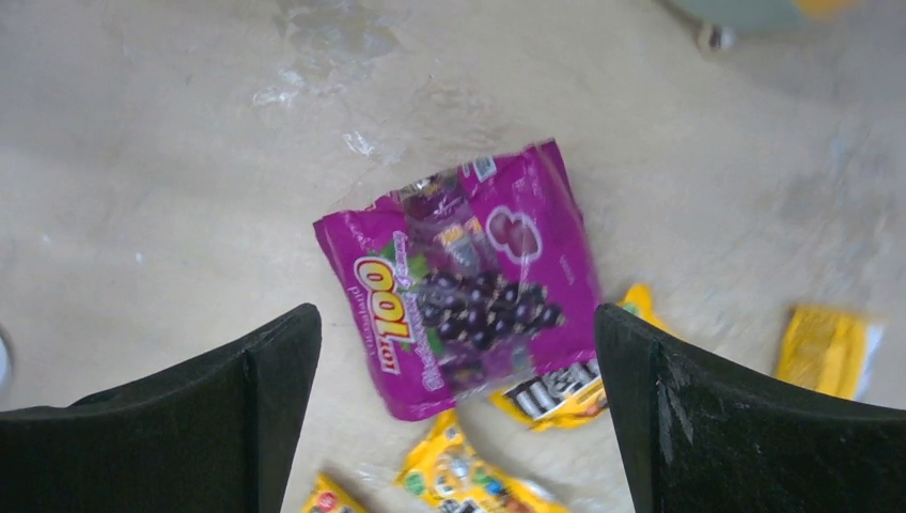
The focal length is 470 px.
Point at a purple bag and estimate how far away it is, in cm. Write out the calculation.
Pixel: (461, 259)
Endpoints: (357, 322), (585, 240)
Apparent span = sqrt((585 - 357)**2 + (322 - 240)**2) = 242 px
Real span ~ 14.3 cm
Distance = focal length * real span / apparent span = 470 * 14.3 / 242 = 27.8 cm
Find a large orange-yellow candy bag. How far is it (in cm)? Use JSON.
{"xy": [558, 400], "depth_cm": 30.5}
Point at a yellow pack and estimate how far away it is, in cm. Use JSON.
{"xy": [831, 339], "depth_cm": 30.7}
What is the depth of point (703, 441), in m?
0.082
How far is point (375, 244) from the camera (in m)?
0.256
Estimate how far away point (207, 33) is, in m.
0.343
